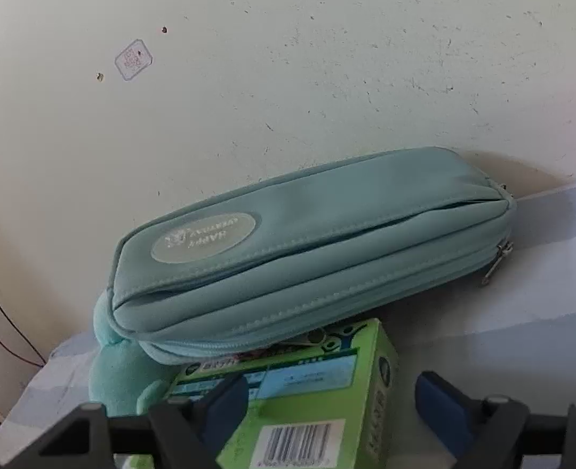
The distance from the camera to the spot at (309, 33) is 0.235 m.
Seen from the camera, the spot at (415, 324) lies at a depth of 0.184 m.
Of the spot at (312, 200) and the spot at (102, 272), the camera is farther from the spot at (102, 272).
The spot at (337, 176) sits 0.219 m from the camera.
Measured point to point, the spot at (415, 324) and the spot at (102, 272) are 0.370 m apart.
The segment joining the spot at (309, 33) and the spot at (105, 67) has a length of 0.172 m.
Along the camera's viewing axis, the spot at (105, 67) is 0.287 m out.
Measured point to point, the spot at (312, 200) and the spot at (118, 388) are 0.152 m apart.
